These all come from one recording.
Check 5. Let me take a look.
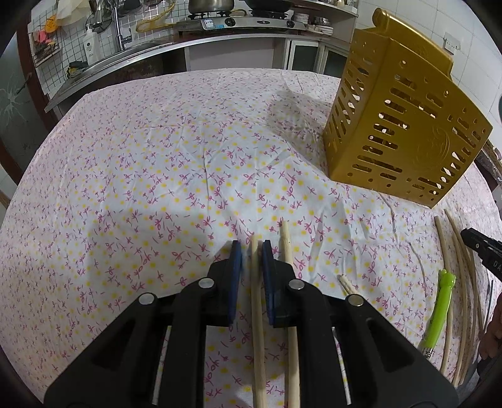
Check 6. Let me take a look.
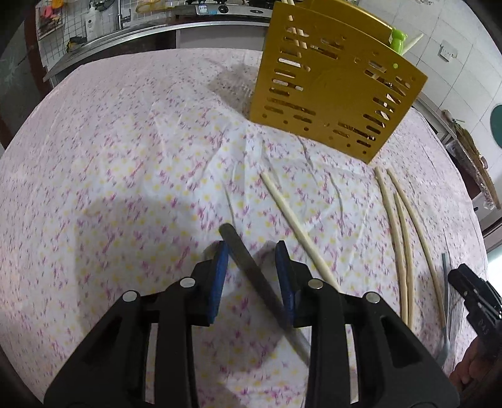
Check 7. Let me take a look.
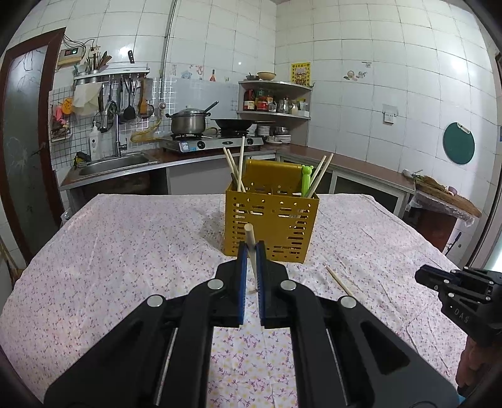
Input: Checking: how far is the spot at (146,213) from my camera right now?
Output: 45 cm
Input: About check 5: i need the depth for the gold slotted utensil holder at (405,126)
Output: 10 cm
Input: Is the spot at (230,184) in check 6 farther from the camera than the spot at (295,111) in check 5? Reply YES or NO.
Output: NO
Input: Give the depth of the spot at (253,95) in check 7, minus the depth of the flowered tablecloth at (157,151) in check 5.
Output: 160 cm
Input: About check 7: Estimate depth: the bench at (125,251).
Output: 31 cm
